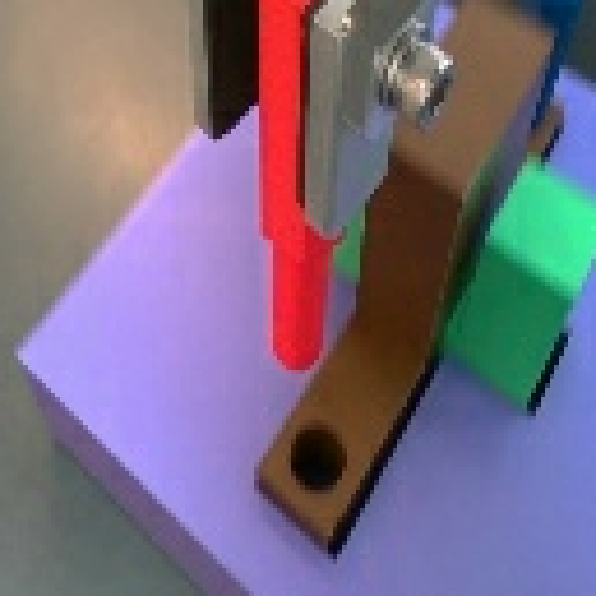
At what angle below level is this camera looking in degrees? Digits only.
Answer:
56
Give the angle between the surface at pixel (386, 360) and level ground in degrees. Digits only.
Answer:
4
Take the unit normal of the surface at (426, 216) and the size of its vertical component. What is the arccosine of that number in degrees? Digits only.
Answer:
89
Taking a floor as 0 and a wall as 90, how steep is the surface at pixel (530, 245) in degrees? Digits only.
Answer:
1
